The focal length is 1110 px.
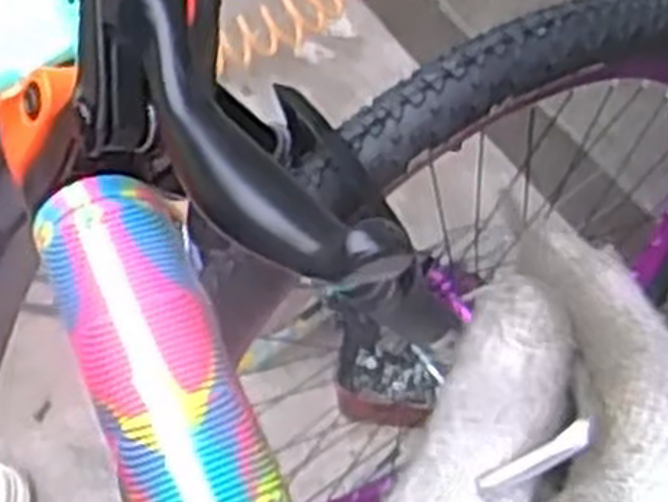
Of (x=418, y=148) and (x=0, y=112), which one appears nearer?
(x=0, y=112)

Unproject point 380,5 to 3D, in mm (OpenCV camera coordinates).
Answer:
(63, -328, 1479)

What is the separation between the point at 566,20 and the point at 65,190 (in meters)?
0.536

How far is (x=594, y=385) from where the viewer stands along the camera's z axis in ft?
0.858

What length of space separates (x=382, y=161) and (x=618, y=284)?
1.413 ft

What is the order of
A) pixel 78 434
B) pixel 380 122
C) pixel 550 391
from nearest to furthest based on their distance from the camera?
pixel 550 391
pixel 380 122
pixel 78 434

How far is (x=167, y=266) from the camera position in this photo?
0.259m

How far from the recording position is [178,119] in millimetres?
220

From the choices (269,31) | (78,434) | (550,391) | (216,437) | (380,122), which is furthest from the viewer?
(269,31)

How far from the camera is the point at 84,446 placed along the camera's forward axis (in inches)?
49.77

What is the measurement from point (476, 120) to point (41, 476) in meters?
0.776

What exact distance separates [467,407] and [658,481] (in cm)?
4.5

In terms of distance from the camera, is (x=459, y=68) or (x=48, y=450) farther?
(x=48, y=450)

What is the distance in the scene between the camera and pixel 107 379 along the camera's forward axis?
0.244 metres

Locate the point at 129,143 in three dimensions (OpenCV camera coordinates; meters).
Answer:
(-0.047, -0.024, 0.255)

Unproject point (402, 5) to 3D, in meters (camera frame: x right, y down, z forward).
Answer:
(0.091, -0.324, 1.458)

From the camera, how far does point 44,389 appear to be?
131.4 centimetres

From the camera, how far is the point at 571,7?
29.17 inches

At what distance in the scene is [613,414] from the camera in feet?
0.836

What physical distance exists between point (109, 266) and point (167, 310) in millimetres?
18

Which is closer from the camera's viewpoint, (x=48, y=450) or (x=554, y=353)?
(x=554, y=353)

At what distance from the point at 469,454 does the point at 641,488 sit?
3.9cm

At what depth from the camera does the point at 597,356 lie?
26.5cm
